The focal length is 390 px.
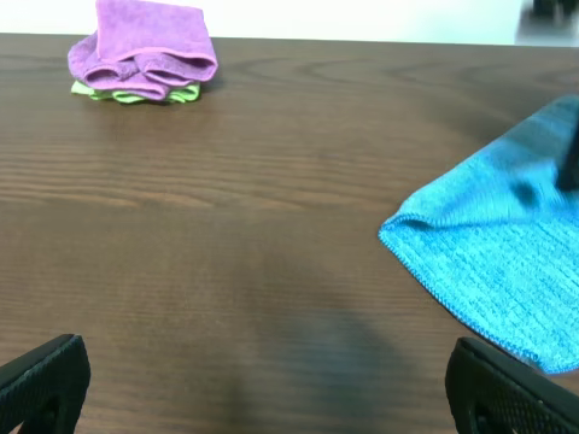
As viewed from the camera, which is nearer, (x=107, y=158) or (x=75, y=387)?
(x=75, y=387)

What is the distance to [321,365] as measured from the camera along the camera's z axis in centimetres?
23.0

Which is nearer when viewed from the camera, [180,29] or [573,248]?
[573,248]

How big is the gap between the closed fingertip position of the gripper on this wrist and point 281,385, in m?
0.14

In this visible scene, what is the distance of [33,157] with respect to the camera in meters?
0.34

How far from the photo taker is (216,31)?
568 millimetres

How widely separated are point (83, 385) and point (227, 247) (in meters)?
0.20

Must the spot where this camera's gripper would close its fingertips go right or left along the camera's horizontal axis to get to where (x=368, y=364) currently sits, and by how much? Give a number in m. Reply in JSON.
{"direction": "right", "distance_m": 0.053}

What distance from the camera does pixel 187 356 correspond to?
8.94 inches

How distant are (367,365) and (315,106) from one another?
0.29 metres

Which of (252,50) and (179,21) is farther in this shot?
(252,50)

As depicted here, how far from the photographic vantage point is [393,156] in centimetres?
38.0

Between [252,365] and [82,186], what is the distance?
0.702 ft

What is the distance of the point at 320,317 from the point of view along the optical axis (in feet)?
0.83

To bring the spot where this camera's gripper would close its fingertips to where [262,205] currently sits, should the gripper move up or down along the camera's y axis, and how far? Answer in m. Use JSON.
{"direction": "up", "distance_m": 0.043}

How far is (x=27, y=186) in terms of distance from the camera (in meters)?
0.32

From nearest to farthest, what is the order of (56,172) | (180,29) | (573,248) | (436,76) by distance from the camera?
(573,248) < (56,172) < (180,29) < (436,76)

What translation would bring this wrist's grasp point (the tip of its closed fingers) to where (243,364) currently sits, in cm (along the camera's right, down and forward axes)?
(-2.0, 5.2, 13.2)

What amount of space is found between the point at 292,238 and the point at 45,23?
0.53 meters

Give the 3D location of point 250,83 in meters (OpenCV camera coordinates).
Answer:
(-0.047, -0.158, 0.463)

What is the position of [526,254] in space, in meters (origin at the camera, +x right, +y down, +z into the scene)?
(0.177, 0.029, 0.303)

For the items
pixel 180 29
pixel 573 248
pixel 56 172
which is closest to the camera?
pixel 573 248

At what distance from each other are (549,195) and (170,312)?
302mm

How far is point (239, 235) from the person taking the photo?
0.30m

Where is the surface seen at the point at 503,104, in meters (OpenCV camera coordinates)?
(0.245, -0.129, 0.463)

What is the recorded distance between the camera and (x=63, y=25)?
0.55m

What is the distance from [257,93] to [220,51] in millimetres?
124
